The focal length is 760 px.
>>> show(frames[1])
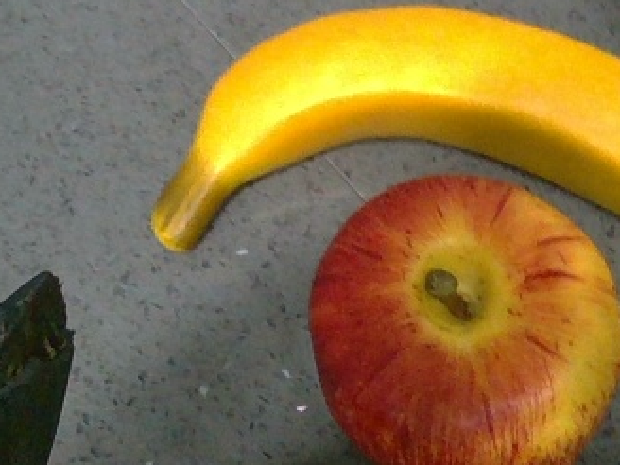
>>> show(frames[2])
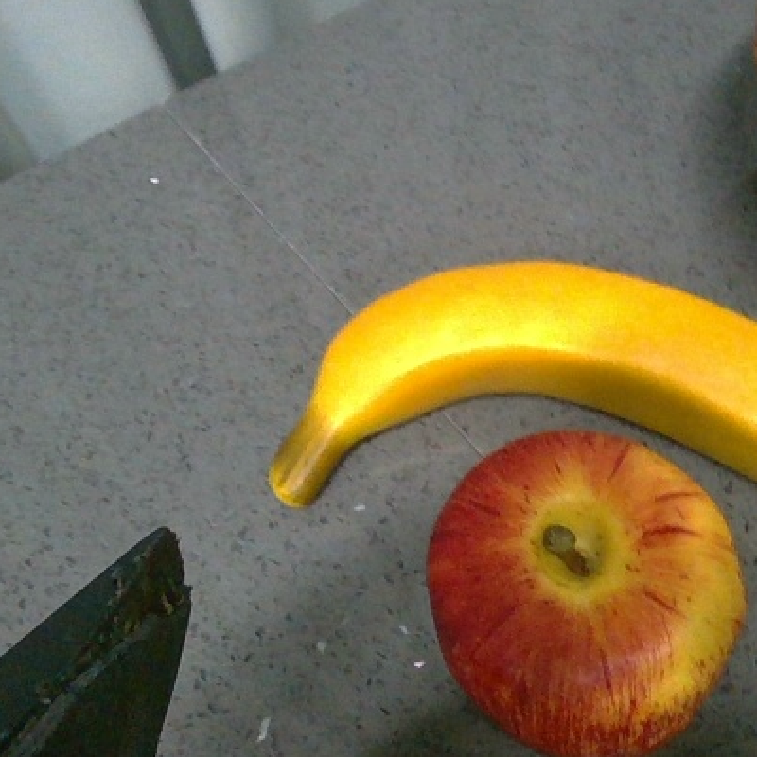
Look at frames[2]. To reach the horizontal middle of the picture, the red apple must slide left.
